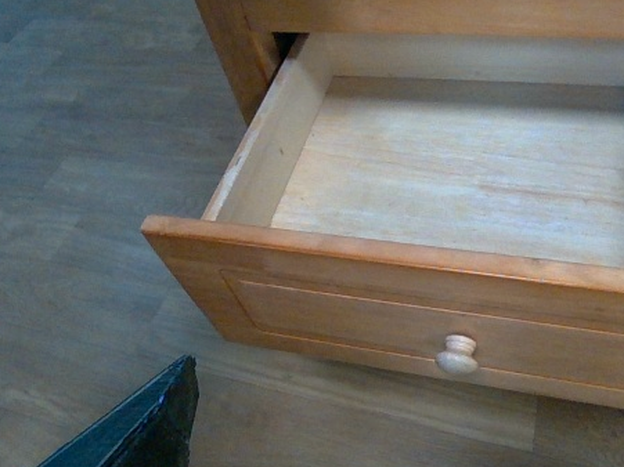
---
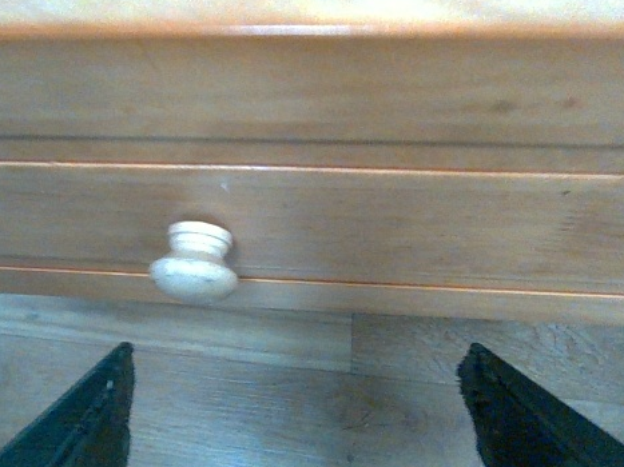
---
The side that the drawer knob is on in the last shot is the left.
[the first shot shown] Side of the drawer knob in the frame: right.
